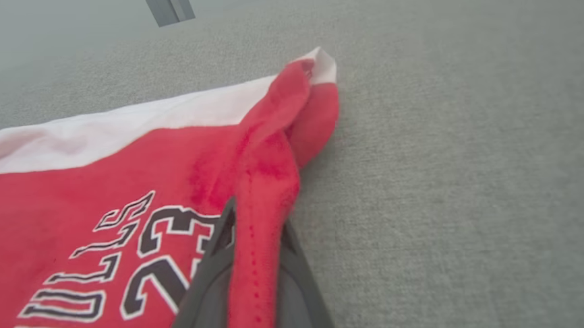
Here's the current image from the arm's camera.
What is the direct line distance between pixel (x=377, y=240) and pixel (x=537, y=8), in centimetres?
16.4
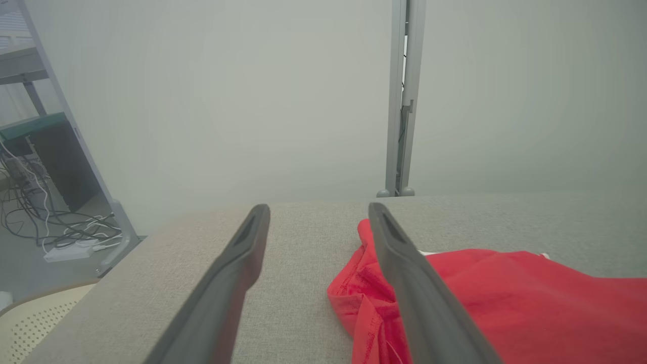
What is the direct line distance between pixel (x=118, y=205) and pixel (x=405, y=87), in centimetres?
106.0
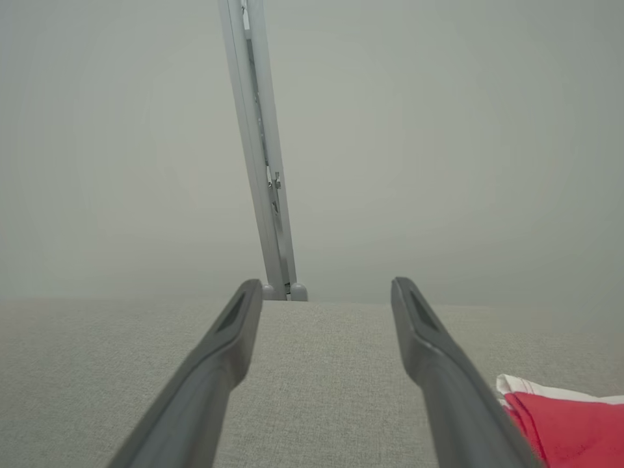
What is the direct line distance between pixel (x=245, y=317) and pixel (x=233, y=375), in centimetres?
1.5
